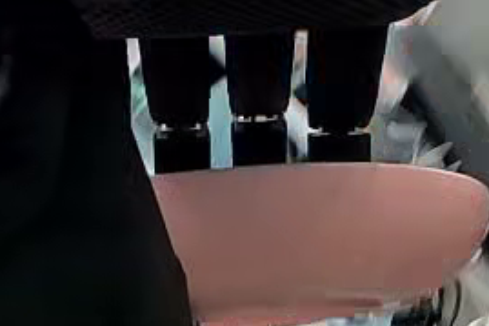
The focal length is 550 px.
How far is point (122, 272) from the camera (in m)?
0.06
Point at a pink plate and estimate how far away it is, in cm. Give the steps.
Pixel: (284, 244)
Edges: (319, 165), (335, 315)
Size in the image = √((335 − 319)² + (315 − 165)²) = 151 px
Actual size ≈ 2.9 cm
Depth = focal length × actual size ÷ size in the image = 550 × 2.9 ÷ 151 = 10.6 cm
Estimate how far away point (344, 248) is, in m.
0.10
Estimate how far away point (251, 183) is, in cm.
10.2
